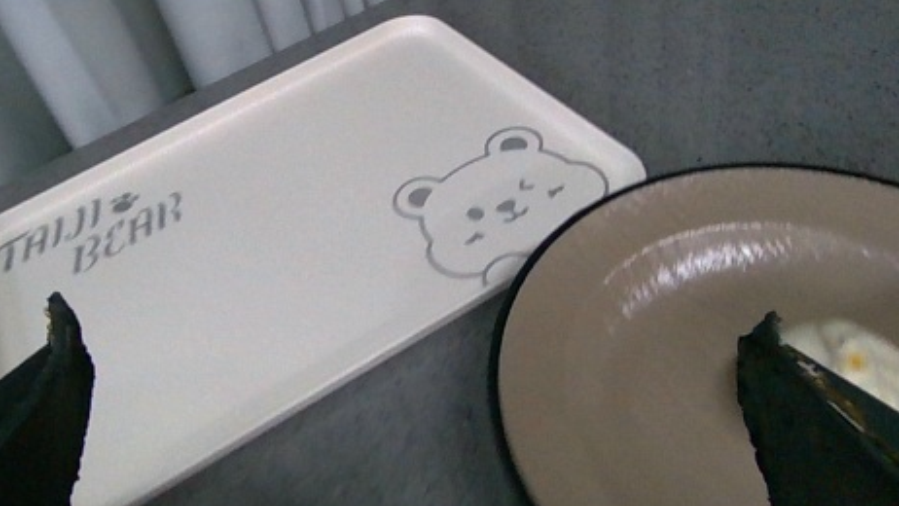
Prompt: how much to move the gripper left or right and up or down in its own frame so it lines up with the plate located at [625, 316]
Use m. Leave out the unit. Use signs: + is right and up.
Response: [0.119, -0.149]

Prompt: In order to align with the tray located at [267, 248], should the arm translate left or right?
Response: left

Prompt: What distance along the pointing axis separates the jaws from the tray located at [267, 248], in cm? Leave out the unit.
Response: 31.8

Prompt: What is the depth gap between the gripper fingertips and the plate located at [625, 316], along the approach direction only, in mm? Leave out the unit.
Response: 194

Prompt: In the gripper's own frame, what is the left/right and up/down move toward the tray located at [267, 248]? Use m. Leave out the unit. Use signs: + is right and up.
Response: [-0.051, -0.195]

